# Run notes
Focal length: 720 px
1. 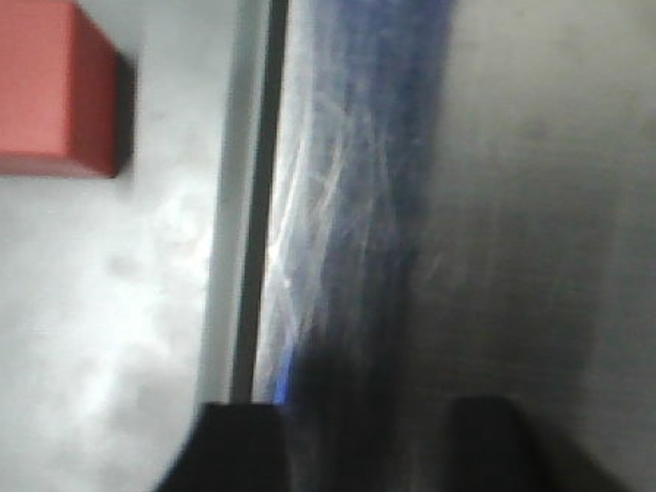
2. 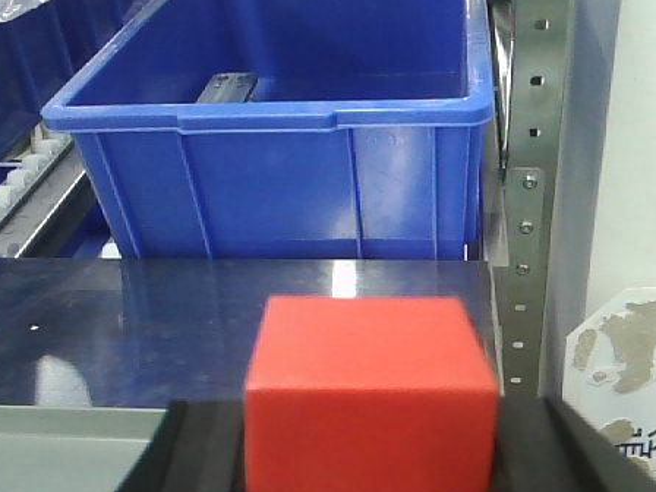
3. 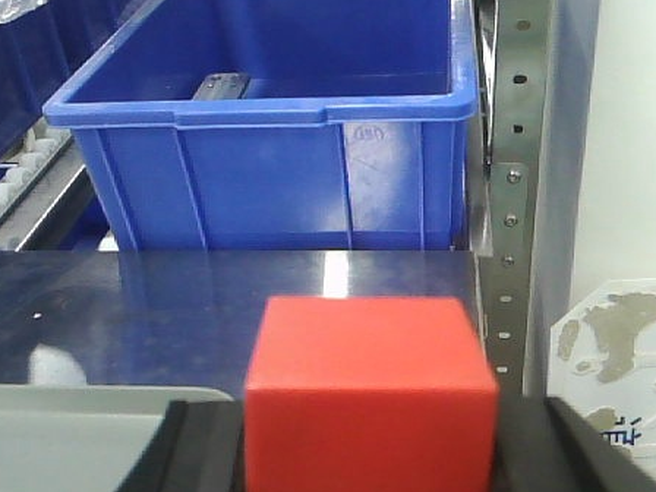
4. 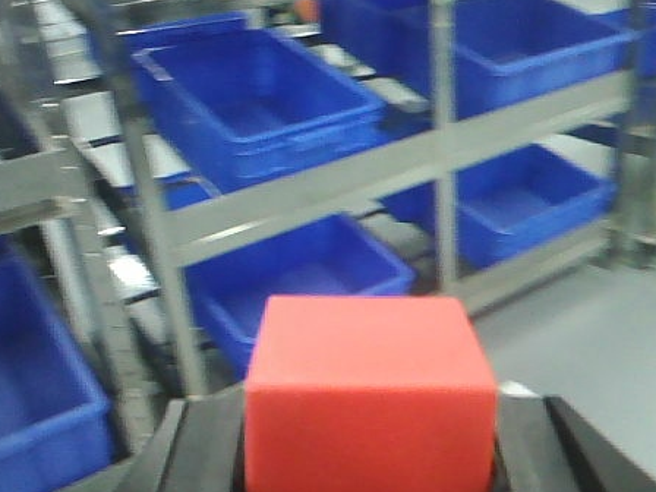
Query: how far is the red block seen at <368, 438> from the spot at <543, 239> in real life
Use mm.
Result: 1778
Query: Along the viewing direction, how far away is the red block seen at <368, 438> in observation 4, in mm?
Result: 93
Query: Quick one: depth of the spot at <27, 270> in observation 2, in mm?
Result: 626
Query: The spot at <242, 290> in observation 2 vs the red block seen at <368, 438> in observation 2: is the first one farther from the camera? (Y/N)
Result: Y
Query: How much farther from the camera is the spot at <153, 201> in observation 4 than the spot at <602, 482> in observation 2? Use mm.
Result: 1088
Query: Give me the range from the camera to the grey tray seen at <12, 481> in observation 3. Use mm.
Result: 405
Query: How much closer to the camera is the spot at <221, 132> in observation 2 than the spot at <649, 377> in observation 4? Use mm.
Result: 1035
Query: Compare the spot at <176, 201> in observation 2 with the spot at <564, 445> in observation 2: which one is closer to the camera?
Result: spot at <564, 445> in observation 2
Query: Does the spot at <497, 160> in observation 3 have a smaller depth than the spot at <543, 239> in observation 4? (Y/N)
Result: Y
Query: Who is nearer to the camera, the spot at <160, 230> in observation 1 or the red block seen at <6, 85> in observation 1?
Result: red block seen at <6, 85> in observation 1
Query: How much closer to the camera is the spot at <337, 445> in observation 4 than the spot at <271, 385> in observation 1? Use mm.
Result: 84
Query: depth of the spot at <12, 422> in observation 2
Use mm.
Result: 432
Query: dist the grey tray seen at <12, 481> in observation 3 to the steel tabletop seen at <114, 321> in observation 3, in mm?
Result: 163
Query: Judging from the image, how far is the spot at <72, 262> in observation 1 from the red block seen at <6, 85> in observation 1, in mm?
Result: 51
